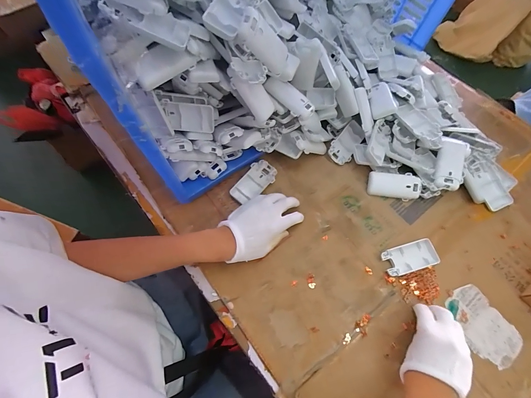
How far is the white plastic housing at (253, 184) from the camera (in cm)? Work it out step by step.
Edges: (270, 164), (238, 202)
Real span ≈ 9.4 cm
Span in the image = sqrt((270 - 238)^2 + (202 - 164)^2) = 50 px
Focal length ≈ 270 px
Depth = focal length * real span / span in the image = 270 * 9.4 / 50 = 50.8 cm
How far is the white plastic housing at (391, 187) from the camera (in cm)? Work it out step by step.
Edges: (367, 182), (421, 189)
Real span ≈ 10.4 cm
Span in the image = sqrt((421 - 367)^2 + (189 - 182)^2) = 54 px
Depth = focal length * real span / span in the image = 270 * 10.4 / 54 = 52.0 cm
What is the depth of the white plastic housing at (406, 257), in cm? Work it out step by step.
Edges: (386, 271), (438, 255)
Real span ≈ 9.5 cm
Span in the image = sqrt((438 - 386)^2 + (271 - 255)^2) = 54 px
Depth = focal length * real span / span in the image = 270 * 9.5 / 54 = 47.5 cm
